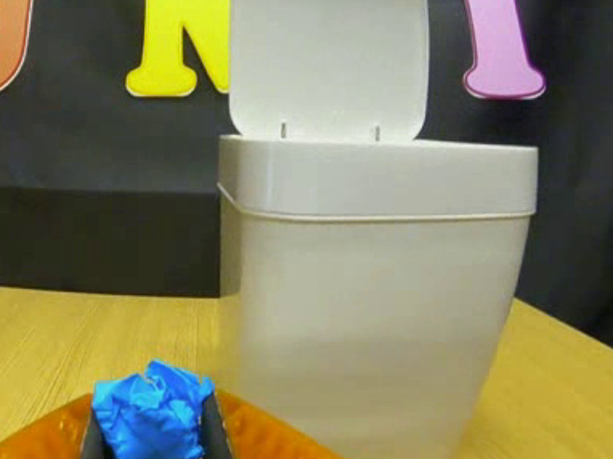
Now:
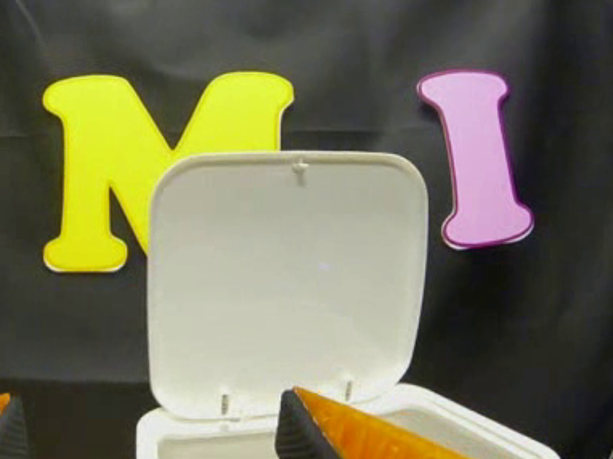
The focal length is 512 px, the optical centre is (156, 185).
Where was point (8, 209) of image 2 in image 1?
[95, 48]
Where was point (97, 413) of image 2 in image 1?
[171, 213]
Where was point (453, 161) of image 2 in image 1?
[473, 27]
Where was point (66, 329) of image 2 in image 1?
[146, 149]
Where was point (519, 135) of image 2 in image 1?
[534, 16]
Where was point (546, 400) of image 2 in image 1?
[564, 264]
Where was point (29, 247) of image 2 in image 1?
[113, 78]
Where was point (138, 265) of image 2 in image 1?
[206, 96]
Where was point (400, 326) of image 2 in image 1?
[414, 94]
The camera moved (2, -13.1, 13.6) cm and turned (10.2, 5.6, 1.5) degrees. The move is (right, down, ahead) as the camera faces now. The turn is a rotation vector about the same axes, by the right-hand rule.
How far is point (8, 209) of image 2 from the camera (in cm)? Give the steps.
Same point in image 1: (95, 48)
Lens distortion: too large to triangulate
Depth by eye: about 65.2 cm
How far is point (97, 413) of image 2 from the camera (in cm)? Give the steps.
Same point in image 1: (171, 213)
Lens distortion: too large to triangulate
Depth by eye: about 58.8 cm
